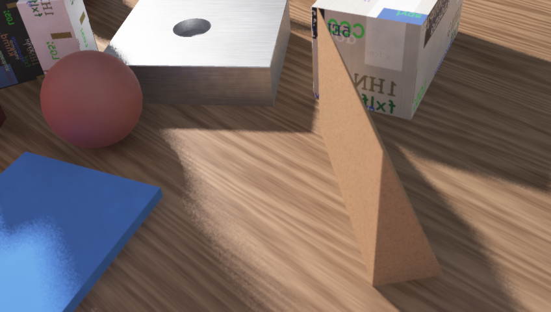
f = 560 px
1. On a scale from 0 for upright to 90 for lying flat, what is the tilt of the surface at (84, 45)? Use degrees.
0
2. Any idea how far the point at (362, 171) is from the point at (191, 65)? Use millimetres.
155
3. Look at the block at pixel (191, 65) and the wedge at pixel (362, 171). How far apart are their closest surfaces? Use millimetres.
37
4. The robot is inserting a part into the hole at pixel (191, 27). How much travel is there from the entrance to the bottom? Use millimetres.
8
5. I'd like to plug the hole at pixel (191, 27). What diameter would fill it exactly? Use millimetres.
26
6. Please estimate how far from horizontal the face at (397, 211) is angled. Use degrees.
90
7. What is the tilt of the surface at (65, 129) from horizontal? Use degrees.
90
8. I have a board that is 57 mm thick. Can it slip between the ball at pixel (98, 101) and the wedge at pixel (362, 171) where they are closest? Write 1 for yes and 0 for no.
1
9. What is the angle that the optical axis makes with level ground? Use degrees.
41
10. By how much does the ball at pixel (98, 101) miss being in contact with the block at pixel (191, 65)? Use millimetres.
8
